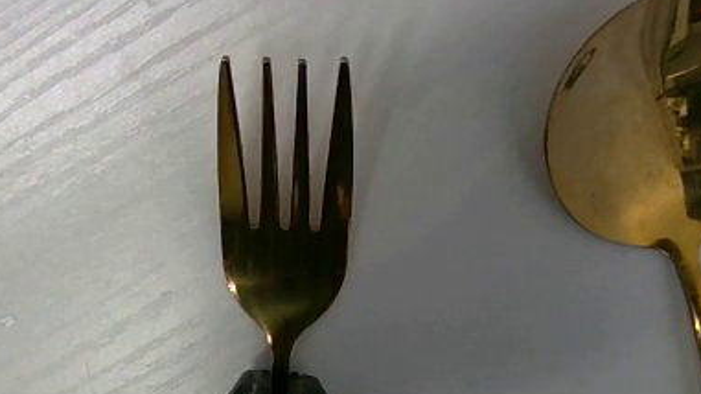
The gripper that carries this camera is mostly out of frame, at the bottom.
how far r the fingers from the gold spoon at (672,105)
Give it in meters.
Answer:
It measures 0.087 m.
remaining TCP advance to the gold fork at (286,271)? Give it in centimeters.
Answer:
Approx. 0.8 cm.
